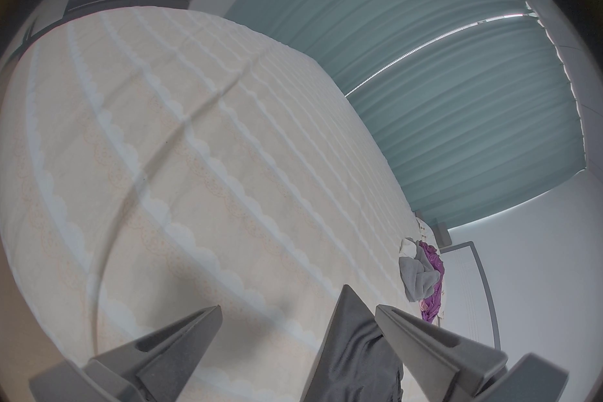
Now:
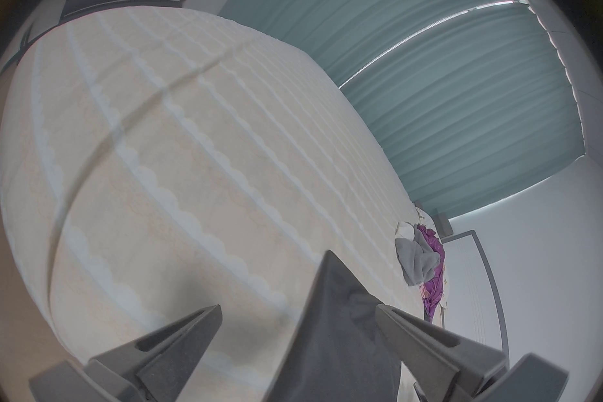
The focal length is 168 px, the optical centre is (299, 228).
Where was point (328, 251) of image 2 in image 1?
[345, 286]
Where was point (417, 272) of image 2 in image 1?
[418, 290]
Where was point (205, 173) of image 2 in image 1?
[240, 224]
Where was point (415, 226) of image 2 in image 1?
[417, 243]
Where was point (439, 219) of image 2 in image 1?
[438, 229]
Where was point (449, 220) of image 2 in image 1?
[448, 230]
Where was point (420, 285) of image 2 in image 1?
[420, 300]
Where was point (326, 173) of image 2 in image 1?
[342, 203]
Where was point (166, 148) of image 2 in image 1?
[197, 198]
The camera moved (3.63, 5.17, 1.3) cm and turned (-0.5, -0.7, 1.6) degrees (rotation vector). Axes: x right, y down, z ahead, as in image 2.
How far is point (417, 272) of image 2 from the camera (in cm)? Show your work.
In image 1: (418, 290)
Lens distortion: too large to triangulate
Depth by eye ~ 45.0 cm
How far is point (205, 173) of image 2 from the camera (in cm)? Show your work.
In image 1: (240, 224)
Lens distortion: too large to triangulate
Depth by eye ~ 15.1 cm
